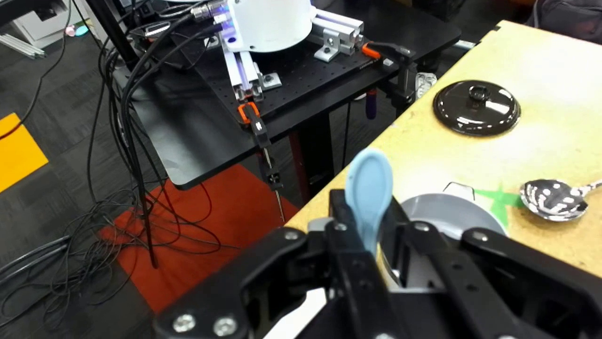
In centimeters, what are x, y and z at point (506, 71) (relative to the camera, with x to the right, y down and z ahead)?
(34.0, -16.5, 57.2)

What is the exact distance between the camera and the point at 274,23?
1.915 feet

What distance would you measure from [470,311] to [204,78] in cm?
64.2

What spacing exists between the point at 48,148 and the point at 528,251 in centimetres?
203.7

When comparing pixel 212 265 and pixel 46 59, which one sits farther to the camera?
pixel 46 59

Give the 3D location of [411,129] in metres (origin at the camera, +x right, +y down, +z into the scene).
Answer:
(0.167, -0.063, 0.521)

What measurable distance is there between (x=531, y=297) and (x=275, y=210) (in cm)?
122.2

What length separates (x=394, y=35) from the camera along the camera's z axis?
0.669m

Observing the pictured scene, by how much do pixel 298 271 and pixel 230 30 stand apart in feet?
1.910

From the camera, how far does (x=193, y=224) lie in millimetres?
1283

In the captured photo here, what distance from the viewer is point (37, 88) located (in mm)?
2041

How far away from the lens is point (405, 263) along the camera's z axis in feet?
0.436

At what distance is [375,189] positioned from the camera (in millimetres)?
160

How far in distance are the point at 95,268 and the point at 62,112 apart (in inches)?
41.98

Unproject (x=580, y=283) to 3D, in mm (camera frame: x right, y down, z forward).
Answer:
(78, 31, 96)

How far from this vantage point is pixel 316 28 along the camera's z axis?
25.53 inches

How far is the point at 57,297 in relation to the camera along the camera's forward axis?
116.6 cm

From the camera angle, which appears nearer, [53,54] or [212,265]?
[212,265]

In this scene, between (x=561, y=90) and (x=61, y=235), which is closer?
(x=561, y=90)

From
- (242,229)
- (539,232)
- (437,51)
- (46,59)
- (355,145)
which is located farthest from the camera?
(46,59)

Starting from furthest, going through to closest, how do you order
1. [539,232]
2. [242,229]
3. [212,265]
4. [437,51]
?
[242,229], [212,265], [437,51], [539,232]

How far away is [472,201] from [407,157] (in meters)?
0.138

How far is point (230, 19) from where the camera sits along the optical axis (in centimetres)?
61.0
